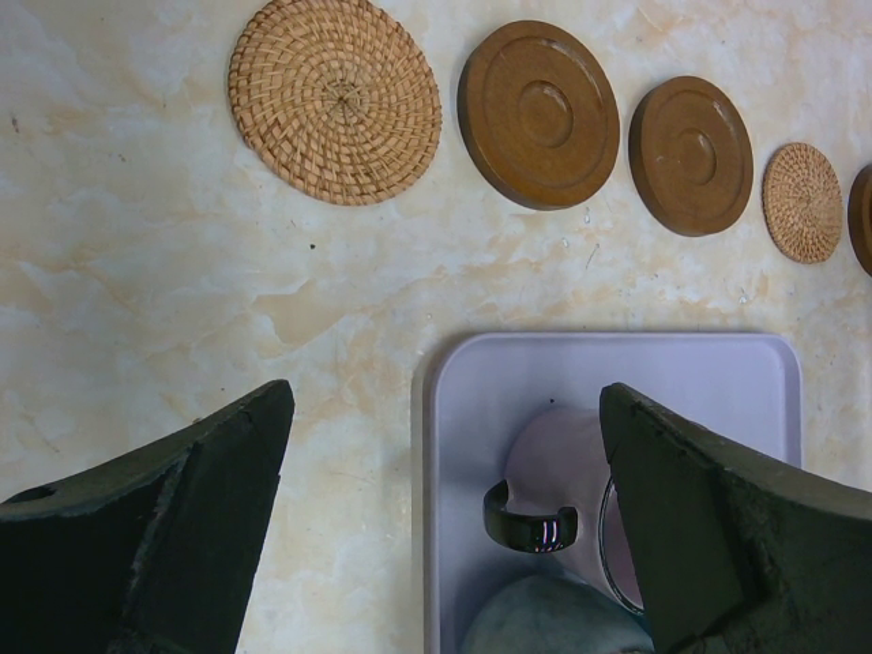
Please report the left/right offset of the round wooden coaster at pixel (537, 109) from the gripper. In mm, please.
52 millimetres to the right.

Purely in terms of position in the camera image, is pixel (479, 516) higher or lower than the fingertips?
Lower.

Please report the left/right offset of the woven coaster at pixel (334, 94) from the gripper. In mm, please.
56 millimetres to the left.

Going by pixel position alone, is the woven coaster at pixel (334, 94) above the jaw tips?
Yes.

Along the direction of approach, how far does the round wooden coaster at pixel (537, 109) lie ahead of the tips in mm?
About 216 millimetres.

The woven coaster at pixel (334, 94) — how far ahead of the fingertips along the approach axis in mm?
About 173 millimetres.

